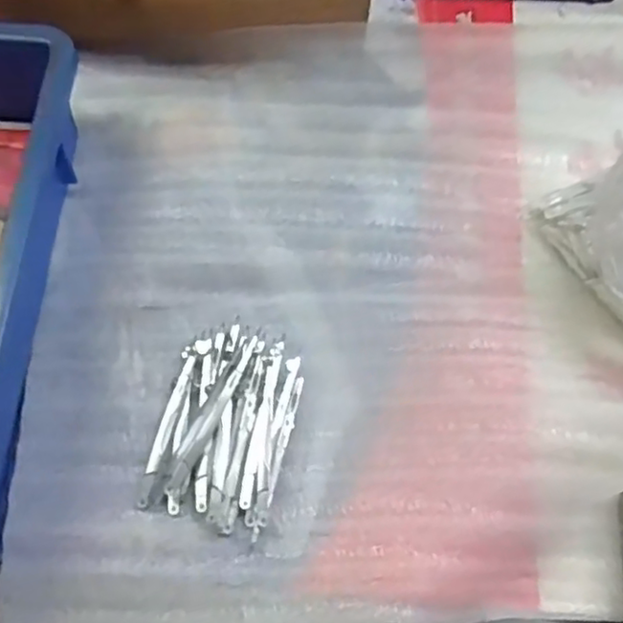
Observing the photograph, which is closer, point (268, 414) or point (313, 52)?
point (268, 414)

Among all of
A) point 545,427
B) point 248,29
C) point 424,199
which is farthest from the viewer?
point 248,29

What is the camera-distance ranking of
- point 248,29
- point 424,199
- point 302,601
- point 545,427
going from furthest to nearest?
point 248,29
point 424,199
point 545,427
point 302,601

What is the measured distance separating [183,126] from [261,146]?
0.198ft

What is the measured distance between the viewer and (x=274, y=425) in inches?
15.37

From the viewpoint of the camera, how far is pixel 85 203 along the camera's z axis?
1.517ft

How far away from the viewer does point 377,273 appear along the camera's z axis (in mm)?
441

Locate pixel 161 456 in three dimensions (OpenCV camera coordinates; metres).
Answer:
(-0.088, 0.085, 0.384)

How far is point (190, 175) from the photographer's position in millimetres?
467

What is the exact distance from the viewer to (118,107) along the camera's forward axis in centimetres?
49.6

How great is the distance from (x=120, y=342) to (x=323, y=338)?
0.13 m

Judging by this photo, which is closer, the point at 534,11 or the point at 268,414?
the point at 268,414

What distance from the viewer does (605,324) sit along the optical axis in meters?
0.43

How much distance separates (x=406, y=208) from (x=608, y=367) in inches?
6.47

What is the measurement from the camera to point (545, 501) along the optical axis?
1.232 feet

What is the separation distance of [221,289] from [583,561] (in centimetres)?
26.9

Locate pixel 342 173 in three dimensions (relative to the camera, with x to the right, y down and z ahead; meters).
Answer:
(0.020, -0.093, 0.465)

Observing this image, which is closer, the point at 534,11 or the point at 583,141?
the point at 583,141

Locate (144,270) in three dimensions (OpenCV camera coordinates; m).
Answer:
(-0.110, -0.026, 0.440)

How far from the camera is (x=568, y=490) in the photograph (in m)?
0.38

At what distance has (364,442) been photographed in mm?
387

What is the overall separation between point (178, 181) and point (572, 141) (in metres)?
0.28

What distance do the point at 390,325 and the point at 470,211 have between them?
0.11 meters
